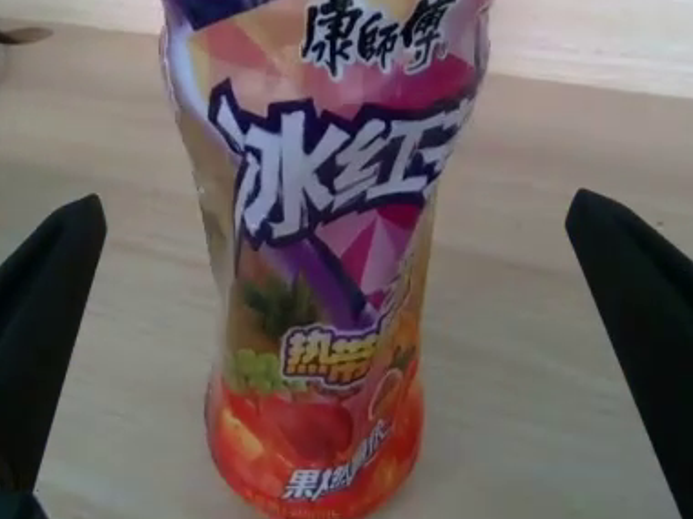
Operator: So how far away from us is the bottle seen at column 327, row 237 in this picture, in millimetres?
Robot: 107 mm
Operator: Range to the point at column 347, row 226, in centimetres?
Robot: 10.6 cm
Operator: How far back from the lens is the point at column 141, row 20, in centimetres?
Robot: 50.3 cm
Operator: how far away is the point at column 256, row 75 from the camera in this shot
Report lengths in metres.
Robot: 0.086 m
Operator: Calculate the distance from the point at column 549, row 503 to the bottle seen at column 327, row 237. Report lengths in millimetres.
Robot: 133 mm
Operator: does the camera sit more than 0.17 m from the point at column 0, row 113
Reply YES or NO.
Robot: YES
